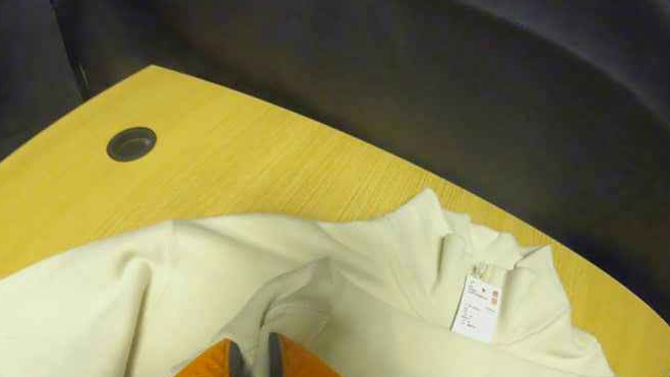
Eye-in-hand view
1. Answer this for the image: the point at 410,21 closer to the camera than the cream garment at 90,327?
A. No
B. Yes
A. No
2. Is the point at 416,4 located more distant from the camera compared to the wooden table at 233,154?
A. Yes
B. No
B. No
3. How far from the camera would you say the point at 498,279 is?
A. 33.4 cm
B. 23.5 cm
B. 23.5 cm
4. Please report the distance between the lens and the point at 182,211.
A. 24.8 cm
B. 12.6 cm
A. 24.8 cm
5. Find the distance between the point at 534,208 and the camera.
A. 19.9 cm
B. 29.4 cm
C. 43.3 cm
B. 29.4 cm
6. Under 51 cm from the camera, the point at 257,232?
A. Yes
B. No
A. Yes
